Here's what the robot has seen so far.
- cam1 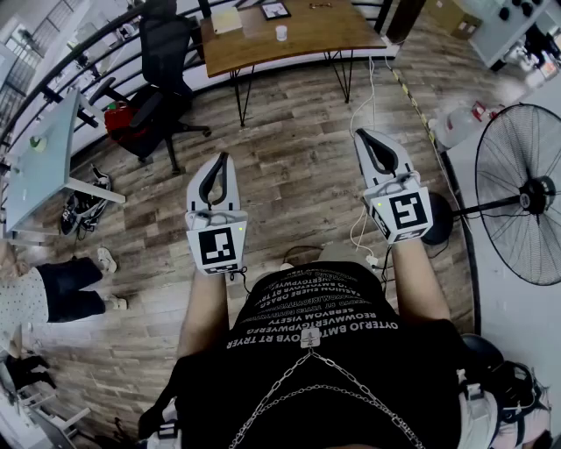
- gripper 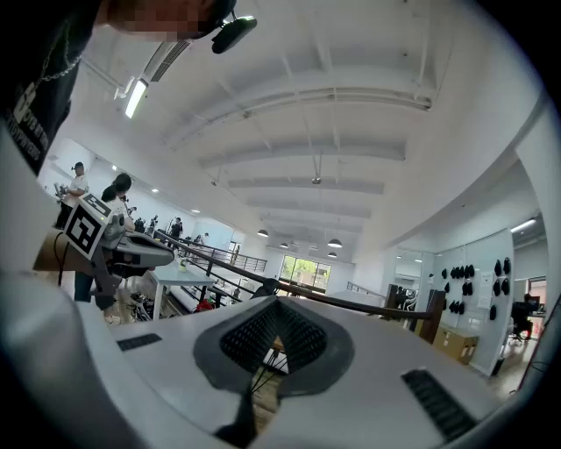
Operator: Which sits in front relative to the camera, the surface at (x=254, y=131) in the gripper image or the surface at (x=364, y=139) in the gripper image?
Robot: the surface at (x=364, y=139) in the gripper image
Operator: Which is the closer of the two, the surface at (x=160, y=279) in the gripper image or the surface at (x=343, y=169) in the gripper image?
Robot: the surface at (x=160, y=279) in the gripper image
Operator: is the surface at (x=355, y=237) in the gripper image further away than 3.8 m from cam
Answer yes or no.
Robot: yes
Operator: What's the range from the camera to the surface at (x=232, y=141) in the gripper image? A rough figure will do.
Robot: around 2.8 m
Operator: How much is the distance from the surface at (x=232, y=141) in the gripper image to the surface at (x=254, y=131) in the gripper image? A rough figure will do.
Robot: around 0.7 m
